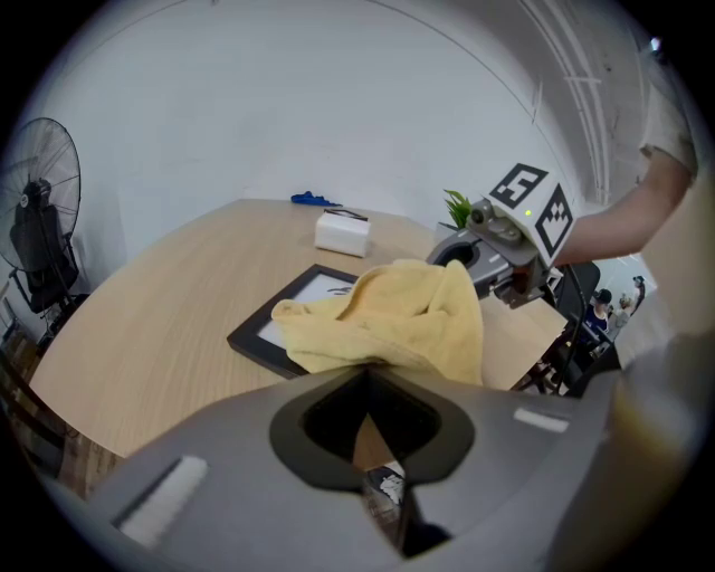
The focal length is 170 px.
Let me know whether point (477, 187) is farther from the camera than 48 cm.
Yes
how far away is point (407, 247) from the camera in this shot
44.0 cm
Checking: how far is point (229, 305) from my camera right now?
15.5 cm
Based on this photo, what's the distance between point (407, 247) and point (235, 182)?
90.5 cm
